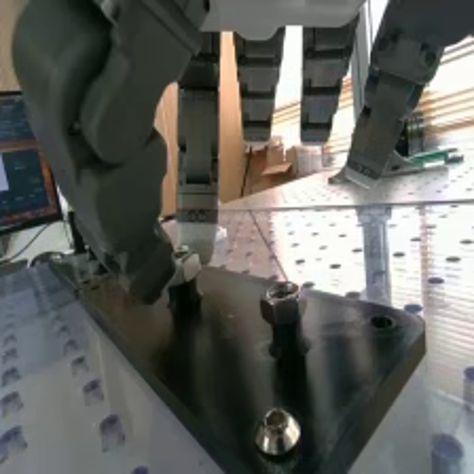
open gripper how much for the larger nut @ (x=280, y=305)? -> In reality, the larger nut @ (x=280, y=305) is 0.4 in wide.
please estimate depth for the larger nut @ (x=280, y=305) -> Along the camera's viewing axis, the larger nut @ (x=280, y=305) is 3.2 in out.
